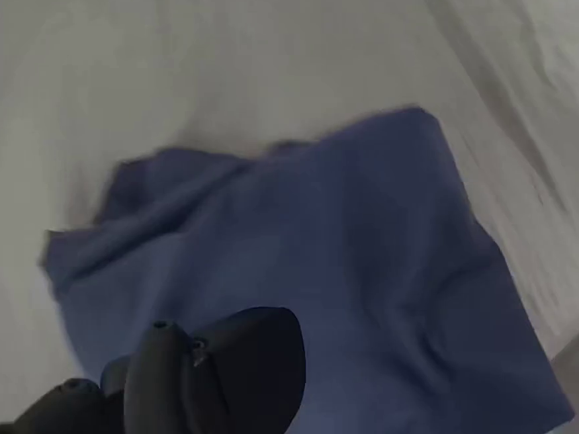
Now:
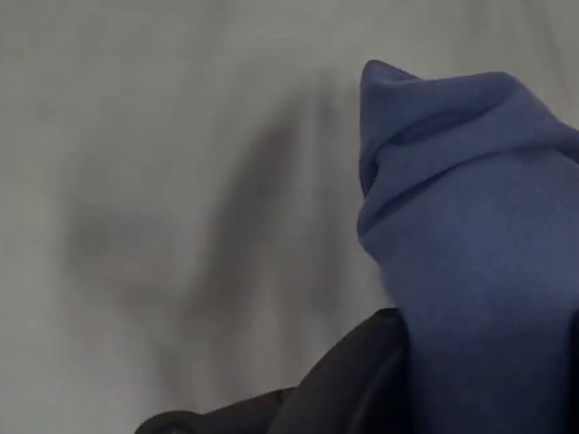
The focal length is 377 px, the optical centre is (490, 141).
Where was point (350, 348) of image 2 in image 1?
on the gripper
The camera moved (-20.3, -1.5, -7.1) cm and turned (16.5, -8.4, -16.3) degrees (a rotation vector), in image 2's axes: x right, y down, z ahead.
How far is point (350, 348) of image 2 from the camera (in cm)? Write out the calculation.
In image 1: it moves with the camera, so can't triangulate
Depth ≈ 7.6 cm
